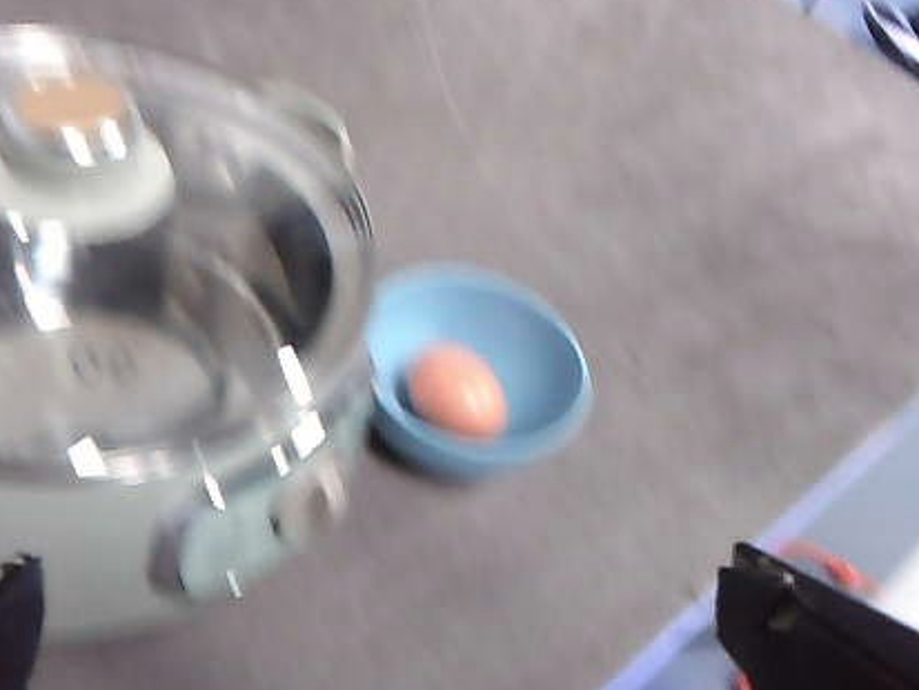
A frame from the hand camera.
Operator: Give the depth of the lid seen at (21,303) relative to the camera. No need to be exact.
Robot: 44 cm
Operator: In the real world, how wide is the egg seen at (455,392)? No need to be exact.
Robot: 5 cm
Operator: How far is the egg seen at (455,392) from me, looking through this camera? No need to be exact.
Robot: 50 cm
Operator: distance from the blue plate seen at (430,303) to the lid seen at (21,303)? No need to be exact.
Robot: 21 cm
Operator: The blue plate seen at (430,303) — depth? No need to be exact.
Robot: 54 cm
